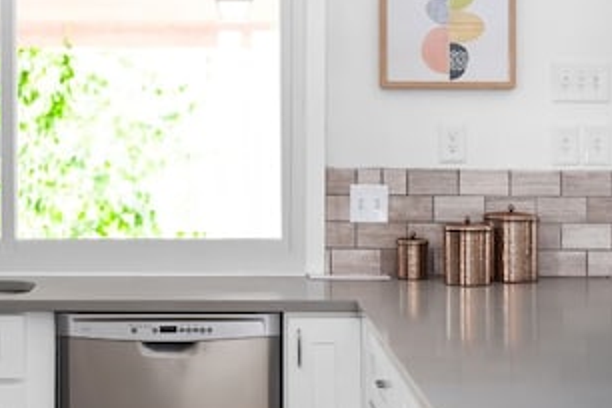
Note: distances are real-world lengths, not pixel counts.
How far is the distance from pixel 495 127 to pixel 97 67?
1122mm

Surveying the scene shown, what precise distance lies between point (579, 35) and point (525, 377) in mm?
2050

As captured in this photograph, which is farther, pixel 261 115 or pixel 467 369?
pixel 261 115

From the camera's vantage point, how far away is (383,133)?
4.70 meters

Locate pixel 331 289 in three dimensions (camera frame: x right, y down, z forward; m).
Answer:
(0.06, 0.22, 4.36)

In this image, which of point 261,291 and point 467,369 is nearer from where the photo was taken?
point 467,369

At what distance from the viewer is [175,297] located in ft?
13.4

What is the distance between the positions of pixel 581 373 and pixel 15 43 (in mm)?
2301

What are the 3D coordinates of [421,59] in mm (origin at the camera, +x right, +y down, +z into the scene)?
(314, -398, 4682)

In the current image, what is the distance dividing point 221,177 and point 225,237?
0.56 ft

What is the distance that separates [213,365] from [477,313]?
0.65 meters

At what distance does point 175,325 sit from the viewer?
13.3ft

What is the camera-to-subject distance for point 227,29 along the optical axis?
15.5 feet

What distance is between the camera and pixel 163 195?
4721mm

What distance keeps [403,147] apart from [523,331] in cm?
122

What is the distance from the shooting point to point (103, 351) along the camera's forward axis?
4.05 m

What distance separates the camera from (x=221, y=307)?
4.06 metres

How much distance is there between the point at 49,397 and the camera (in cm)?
409

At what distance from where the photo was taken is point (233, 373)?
4069mm

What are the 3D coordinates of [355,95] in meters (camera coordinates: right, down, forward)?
(0.13, -0.30, 4.69)
